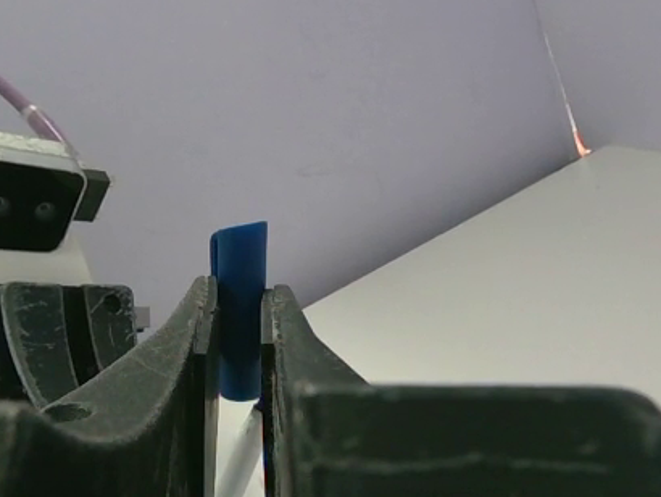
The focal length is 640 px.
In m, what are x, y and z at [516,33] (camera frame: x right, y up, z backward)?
(0.249, 0.290, -0.862)

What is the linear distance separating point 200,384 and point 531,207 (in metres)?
0.77

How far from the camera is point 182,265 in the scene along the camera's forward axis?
0.79m

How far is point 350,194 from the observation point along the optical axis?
0.84 metres

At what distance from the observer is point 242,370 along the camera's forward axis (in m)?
0.14

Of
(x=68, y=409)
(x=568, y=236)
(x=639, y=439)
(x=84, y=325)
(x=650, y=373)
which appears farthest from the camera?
(x=568, y=236)

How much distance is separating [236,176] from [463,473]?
766mm

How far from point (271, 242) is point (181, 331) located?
718 mm

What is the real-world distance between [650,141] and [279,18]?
486mm

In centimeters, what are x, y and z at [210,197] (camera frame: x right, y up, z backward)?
(-15.0, 6.3, -77.8)

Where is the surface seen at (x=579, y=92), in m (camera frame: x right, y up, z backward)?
(0.339, 0.214, -0.887)

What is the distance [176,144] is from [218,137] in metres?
0.05

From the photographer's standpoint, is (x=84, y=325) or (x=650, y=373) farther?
(x=650, y=373)

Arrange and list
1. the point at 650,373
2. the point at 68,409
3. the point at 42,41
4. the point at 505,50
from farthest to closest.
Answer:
1. the point at 505,50
2. the point at 42,41
3. the point at 650,373
4. the point at 68,409

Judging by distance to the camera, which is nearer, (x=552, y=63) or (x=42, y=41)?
(x=42, y=41)

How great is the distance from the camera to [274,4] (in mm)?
738

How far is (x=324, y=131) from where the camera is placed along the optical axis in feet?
2.64

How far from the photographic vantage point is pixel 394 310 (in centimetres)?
72.2

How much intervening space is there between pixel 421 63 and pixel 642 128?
0.28m

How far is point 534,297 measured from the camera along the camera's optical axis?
64.6 cm

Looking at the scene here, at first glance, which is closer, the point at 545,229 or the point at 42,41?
the point at 42,41

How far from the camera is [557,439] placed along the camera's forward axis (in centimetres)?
3.4

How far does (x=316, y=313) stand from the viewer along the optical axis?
0.78 m
